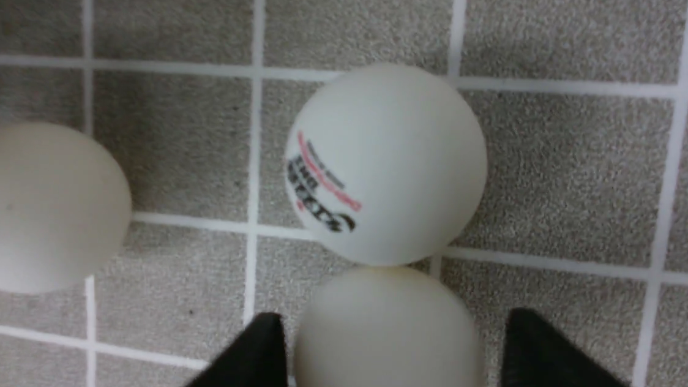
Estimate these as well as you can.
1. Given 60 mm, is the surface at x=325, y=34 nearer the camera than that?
No.
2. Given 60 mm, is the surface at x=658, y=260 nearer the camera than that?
No.
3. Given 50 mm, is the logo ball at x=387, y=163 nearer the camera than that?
No.
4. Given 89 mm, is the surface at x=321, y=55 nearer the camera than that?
No.
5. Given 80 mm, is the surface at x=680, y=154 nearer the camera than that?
No.
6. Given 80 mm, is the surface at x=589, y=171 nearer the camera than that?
No.
